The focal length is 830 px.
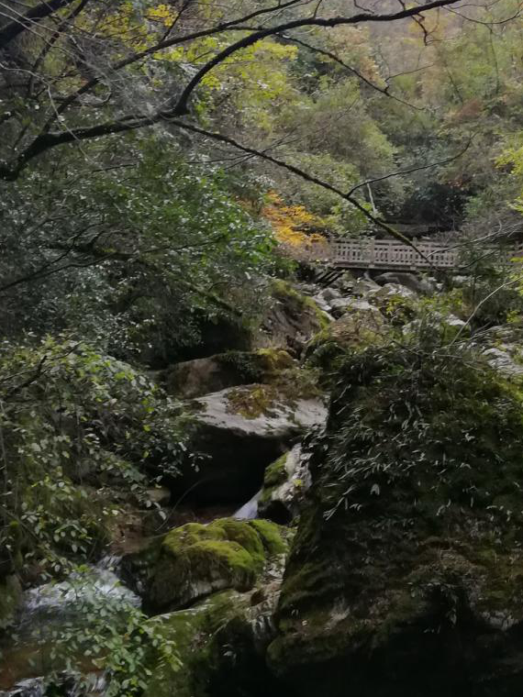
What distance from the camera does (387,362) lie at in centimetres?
655

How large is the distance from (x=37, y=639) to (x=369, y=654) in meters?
2.97

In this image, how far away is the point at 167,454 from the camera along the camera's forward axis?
978 centimetres

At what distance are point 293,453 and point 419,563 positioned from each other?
4810 mm

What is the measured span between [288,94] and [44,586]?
1256cm

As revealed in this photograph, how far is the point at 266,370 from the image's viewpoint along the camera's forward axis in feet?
41.2

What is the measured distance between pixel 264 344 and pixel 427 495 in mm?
8520

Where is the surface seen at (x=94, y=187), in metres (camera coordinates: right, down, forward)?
(-1.44, -1.42, 7.34)

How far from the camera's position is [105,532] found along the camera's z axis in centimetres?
926

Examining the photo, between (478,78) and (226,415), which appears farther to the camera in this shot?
(478,78)

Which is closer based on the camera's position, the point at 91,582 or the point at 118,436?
the point at 91,582

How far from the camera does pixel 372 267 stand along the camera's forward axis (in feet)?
74.7

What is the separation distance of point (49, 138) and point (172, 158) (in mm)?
2437

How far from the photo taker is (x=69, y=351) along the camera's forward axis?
570 cm

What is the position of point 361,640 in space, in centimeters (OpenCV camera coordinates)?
(67, 186, 568)

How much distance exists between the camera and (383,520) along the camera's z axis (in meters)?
6.05

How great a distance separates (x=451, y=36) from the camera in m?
19.0

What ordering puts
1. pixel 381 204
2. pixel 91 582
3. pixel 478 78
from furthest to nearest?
pixel 381 204
pixel 478 78
pixel 91 582

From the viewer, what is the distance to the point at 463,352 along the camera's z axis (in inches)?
253

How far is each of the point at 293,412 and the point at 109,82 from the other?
7.02 m

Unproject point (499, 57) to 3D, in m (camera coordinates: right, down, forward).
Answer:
(6.21, -7.59, 20.42)

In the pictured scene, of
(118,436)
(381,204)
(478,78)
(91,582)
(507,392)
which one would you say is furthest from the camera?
(381,204)
